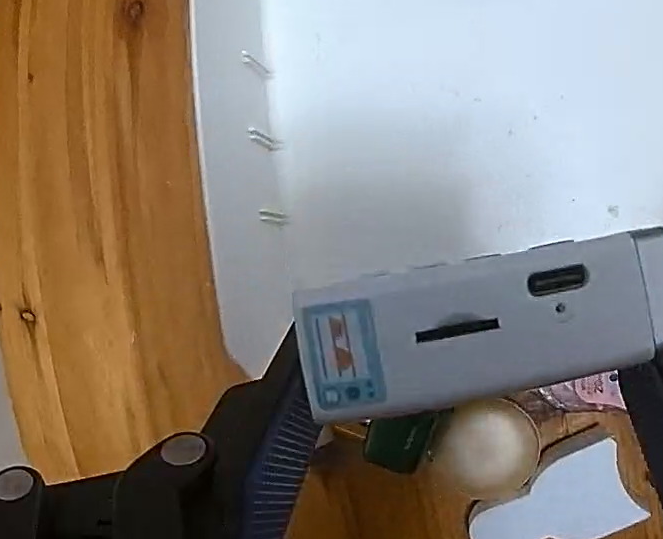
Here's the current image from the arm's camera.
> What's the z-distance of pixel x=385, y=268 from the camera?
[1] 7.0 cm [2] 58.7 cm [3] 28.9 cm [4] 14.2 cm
3
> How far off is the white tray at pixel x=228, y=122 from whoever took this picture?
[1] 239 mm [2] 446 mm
1
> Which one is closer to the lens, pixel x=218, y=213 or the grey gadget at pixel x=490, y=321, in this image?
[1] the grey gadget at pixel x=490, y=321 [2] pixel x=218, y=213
1
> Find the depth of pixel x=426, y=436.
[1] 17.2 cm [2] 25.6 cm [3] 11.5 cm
2
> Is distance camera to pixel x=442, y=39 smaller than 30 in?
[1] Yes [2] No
1
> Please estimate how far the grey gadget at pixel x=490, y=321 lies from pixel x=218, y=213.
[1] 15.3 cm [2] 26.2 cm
1
